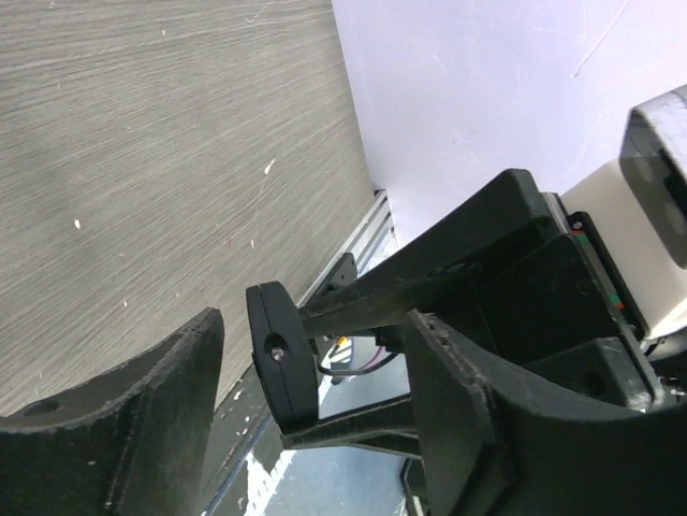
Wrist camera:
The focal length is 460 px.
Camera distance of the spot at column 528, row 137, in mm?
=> approx. 688 millimetres
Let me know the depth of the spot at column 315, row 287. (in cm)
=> approx. 57.1 centimetres
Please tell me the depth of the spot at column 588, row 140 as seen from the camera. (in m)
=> approx. 0.664 metres
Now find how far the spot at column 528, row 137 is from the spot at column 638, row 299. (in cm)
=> approx. 59.2 centimetres
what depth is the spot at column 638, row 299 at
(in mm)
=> approx. 156 millimetres
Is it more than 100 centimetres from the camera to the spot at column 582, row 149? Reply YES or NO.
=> NO
